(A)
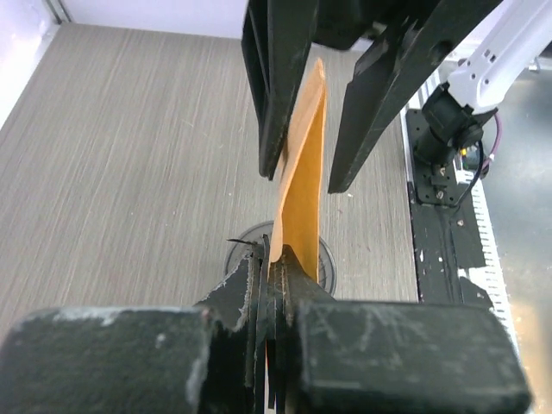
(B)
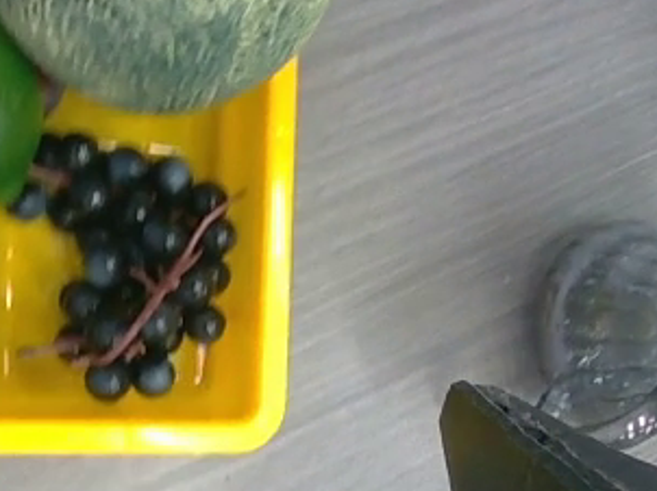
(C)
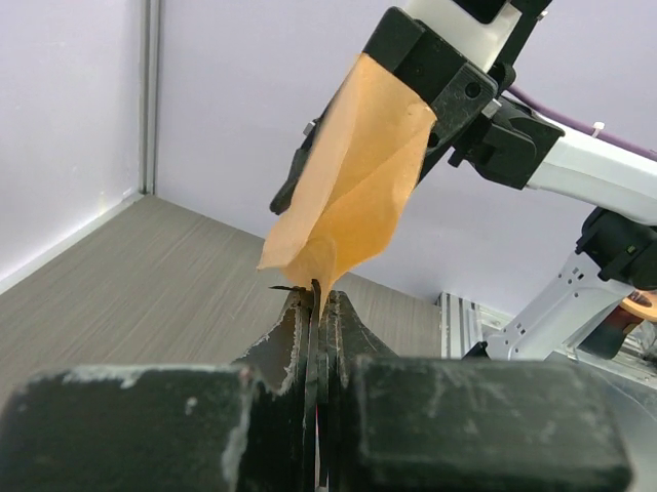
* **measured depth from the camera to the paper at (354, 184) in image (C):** 129 mm
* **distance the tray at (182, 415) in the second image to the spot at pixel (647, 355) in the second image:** 202 mm
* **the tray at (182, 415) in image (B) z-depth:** 321 mm
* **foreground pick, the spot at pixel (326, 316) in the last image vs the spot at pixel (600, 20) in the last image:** the spot at pixel (326, 316) in the last image
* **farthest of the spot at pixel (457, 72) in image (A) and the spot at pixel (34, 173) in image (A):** the spot at pixel (34, 173) in image (A)
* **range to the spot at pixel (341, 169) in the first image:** 172 mm
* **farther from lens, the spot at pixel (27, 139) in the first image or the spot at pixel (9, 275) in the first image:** the spot at pixel (27, 139) in the first image
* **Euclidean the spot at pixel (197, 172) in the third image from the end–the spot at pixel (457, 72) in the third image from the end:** 408 mm
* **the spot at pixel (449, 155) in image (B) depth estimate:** 434 mm
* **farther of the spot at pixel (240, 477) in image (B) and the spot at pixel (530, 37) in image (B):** the spot at pixel (530, 37) in image (B)
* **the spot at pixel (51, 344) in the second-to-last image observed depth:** 326 mm
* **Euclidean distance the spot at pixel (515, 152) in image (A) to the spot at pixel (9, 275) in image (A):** 842 mm
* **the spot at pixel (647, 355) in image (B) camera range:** 381 mm
